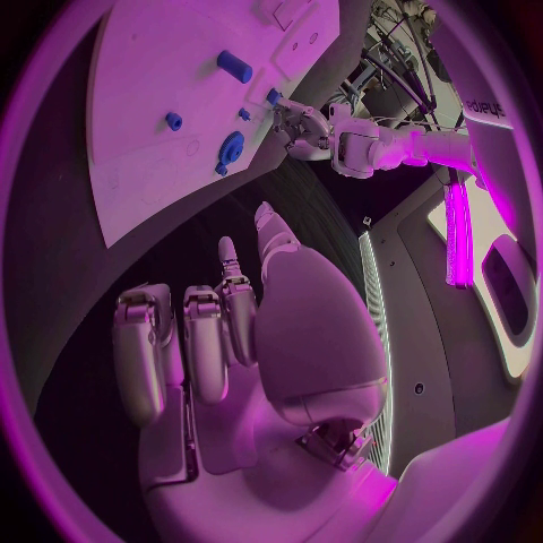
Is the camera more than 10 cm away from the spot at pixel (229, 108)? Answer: Yes.
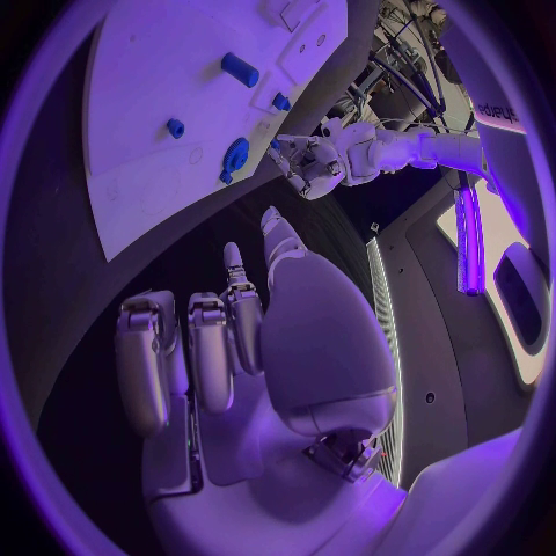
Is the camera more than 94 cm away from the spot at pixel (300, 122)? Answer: No.
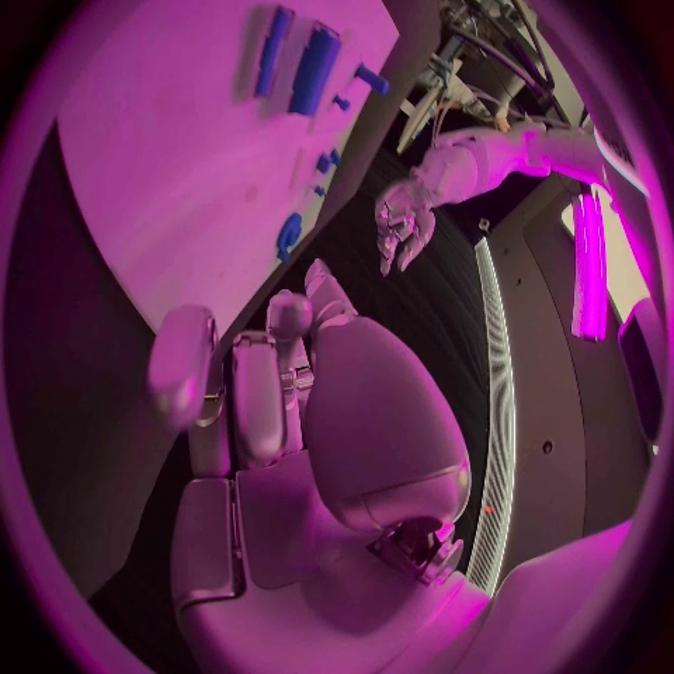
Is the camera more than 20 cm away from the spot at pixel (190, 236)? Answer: No.
